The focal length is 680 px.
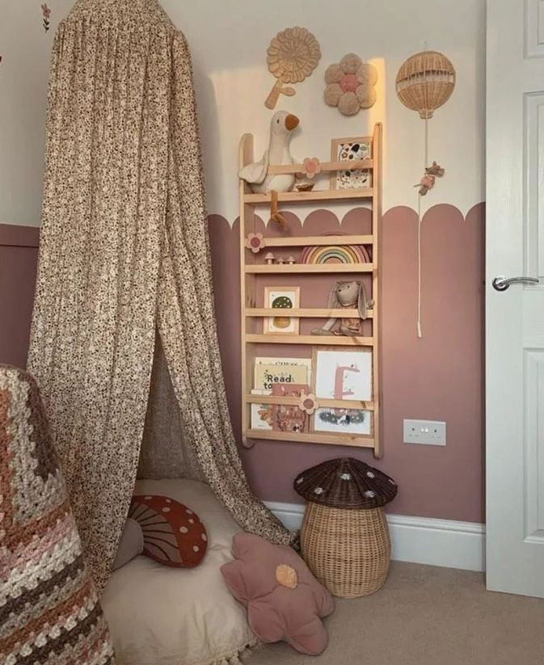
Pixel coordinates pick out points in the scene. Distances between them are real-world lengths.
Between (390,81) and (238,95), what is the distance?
605 mm

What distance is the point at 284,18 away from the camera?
2.62 meters

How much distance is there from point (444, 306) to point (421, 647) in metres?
1.15

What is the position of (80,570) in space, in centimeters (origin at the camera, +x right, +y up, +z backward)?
(-35, -44, -125)

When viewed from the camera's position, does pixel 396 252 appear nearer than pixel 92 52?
No

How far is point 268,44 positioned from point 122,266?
1.15 metres

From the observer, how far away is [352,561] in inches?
91.1

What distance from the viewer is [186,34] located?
9.08ft

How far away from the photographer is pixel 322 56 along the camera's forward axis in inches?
101

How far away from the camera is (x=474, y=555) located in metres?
2.52

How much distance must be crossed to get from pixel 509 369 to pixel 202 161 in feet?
4.64

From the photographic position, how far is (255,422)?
106 inches

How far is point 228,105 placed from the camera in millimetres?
2721

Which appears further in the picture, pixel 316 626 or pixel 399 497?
pixel 399 497

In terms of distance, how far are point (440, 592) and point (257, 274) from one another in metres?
1.35

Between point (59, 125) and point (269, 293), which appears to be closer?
point (59, 125)

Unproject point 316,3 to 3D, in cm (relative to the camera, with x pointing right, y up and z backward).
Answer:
(17, 124, -258)

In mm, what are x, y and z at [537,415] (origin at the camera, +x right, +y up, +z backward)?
(885, -278, -2276)

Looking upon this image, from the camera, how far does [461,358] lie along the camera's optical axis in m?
2.49

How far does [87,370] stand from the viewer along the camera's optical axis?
2.04 metres

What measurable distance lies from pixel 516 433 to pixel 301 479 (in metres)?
0.77
